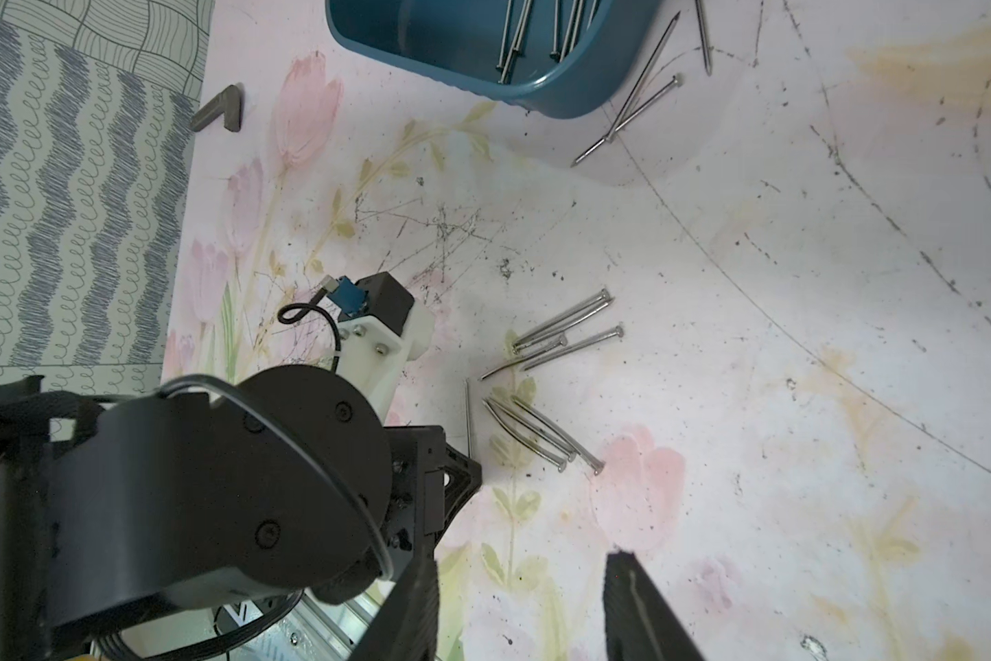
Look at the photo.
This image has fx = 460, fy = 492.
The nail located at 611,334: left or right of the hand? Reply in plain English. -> To line up with the nail located at 611,334, the gripper must shift right.
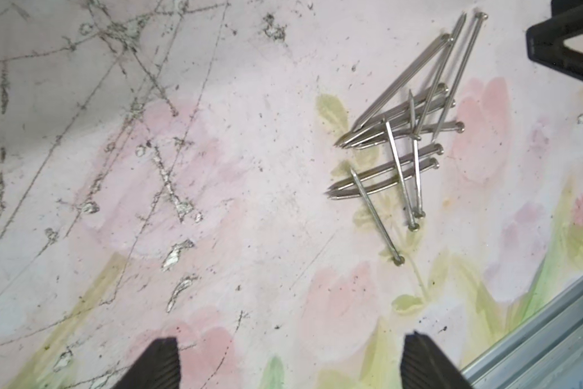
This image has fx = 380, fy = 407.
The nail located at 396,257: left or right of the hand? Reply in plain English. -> To line up with the nail located at 396,257, the gripper must shift right.
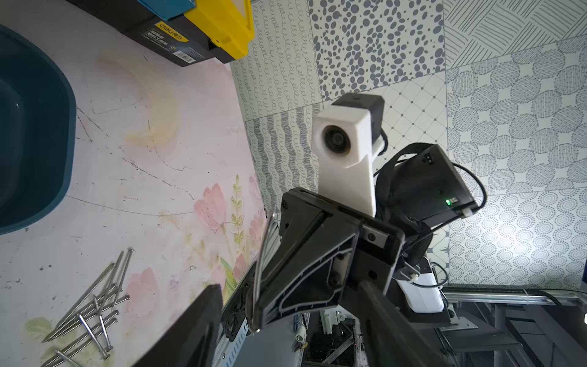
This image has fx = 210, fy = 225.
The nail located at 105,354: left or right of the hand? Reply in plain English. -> To line up with the nail located at 105,354, the gripper must shift left.
